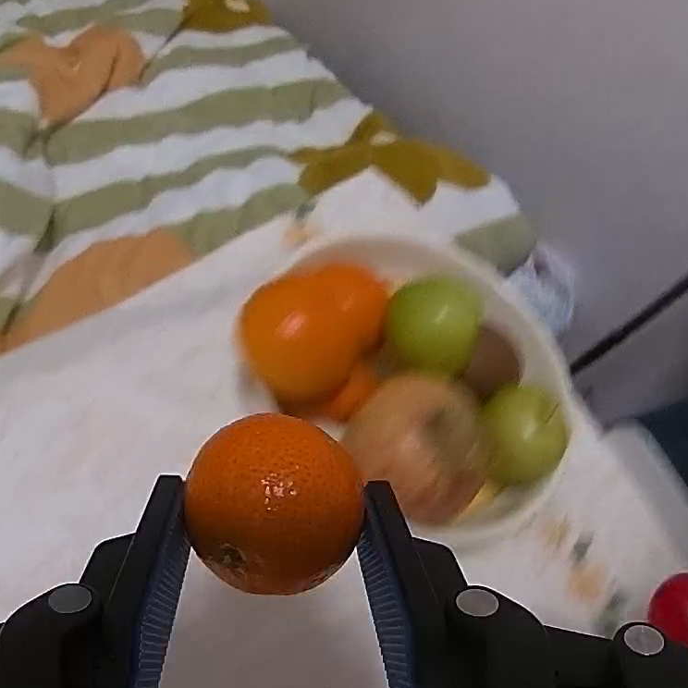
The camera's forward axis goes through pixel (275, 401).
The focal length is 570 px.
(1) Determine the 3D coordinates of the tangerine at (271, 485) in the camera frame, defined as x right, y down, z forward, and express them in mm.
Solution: [-1, 24, 96]
